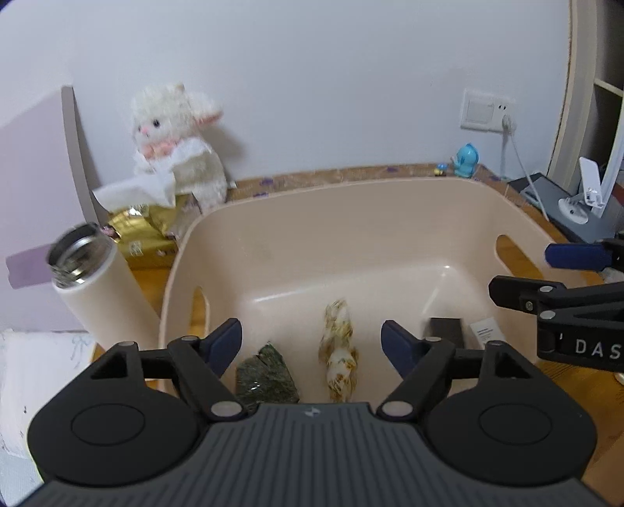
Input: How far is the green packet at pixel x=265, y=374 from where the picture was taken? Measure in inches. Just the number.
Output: 8.5
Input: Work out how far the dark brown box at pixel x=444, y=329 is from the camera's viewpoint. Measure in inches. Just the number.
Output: 9.2
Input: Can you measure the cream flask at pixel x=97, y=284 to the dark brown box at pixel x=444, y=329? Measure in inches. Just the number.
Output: 11.0
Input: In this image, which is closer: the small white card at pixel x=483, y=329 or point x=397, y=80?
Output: small white card at pixel x=483, y=329
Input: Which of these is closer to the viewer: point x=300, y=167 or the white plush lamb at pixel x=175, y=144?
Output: white plush lamb at pixel x=175, y=144
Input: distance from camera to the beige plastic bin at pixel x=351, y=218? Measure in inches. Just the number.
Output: 11.0
